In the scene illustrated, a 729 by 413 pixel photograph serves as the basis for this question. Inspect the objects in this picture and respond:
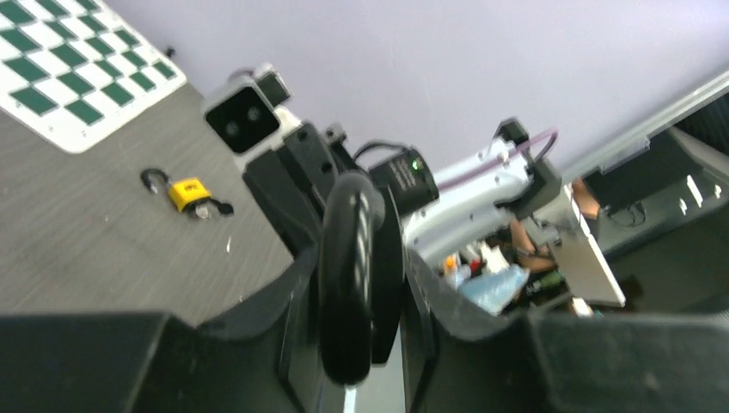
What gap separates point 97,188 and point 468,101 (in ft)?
2.148

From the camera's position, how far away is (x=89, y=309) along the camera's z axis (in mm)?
369

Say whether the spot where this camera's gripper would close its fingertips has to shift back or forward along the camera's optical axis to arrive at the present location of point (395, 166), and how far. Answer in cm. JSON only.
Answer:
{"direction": "forward", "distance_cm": 17.7}

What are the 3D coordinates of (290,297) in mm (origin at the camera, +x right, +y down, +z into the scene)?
(-18, 22, 92)

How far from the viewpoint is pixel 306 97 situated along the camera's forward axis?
77.3 cm

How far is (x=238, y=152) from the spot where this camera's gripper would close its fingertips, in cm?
15.7

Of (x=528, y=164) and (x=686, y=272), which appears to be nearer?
(x=528, y=164)

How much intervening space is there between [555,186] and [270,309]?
43.5cm

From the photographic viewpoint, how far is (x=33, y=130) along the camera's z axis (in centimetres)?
43.1

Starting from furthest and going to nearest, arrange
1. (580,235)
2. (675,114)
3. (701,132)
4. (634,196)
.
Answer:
(701,132), (580,235), (634,196), (675,114)

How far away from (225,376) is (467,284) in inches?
43.12

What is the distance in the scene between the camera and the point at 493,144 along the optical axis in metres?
0.432

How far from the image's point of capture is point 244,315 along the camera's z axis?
3.02 inches

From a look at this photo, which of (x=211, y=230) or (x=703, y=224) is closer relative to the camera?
(x=211, y=230)

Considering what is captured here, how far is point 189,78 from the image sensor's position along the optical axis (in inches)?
30.12

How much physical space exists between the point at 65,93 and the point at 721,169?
5567mm

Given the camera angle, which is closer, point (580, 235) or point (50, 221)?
point (50, 221)

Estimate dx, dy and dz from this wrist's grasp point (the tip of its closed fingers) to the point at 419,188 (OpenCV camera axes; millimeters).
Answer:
(51, -34, 171)

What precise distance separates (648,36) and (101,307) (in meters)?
0.951

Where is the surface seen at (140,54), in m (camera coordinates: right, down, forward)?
(-0.399, -0.272, 0.654)

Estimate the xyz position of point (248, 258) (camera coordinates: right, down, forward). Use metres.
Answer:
(-0.181, 0.080, 0.577)

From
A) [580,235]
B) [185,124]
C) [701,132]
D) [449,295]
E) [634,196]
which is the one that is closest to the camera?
[449,295]

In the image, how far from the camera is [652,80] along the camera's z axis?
2.367 feet

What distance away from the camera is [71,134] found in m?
0.463

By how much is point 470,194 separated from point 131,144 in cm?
47.3

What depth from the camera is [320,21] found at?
0.695 meters

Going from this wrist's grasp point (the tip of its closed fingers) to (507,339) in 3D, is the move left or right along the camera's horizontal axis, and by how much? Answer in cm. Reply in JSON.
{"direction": "right", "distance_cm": 2.0}
